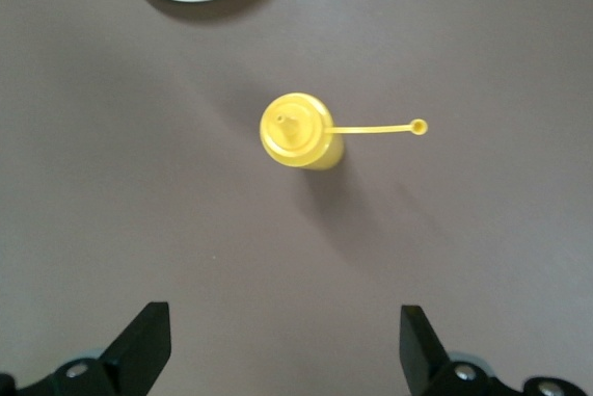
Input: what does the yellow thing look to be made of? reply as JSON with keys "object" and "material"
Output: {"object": "yellow squeeze bottle", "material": "plastic"}
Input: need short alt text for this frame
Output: Yellow squeeze bottle between two black gripper fingers
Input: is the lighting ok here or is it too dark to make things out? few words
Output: A bit dim, but clear enough
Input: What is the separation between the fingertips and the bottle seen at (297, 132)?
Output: I estimate 114 millimeters.
